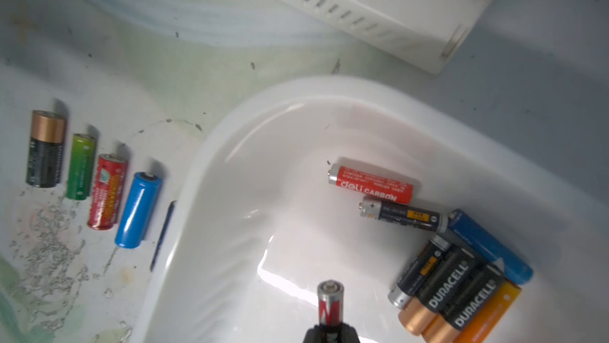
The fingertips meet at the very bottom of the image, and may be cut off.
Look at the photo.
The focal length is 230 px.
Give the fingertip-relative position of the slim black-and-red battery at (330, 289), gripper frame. 0.002 m right, 0.022 m up, 0.002 m forward.
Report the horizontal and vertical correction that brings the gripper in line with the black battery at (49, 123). 0.189 m left, 0.063 m up.
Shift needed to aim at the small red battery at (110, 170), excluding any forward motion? 0.142 m left, 0.038 m up.
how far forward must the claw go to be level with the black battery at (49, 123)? ~0.100 m.
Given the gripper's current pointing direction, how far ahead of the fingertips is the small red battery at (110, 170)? ~0.081 m.
